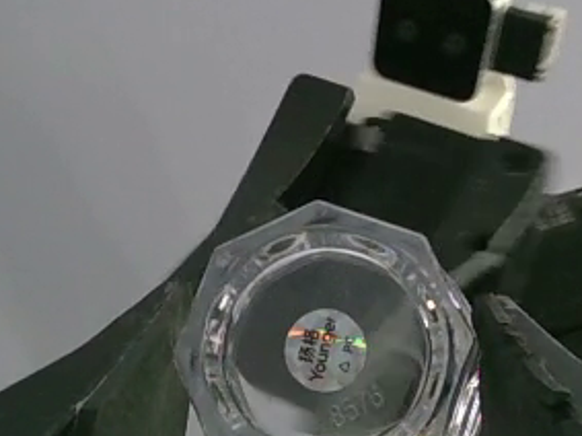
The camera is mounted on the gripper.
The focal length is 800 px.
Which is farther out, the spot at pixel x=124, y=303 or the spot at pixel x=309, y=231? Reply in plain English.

The spot at pixel x=124, y=303 is deeper.

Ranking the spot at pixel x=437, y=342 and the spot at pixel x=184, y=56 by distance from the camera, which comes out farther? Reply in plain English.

That would be the spot at pixel x=184, y=56.

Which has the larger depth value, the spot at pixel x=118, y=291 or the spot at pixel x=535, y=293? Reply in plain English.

It would be the spot at pixel x=118, y=291.

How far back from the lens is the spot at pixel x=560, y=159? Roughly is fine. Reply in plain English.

Roughly 666 mm.

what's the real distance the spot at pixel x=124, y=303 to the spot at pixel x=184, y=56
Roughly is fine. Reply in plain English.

approx 229 mm

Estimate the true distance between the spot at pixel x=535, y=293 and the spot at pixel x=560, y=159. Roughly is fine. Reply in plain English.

That's roughly 376 mm.

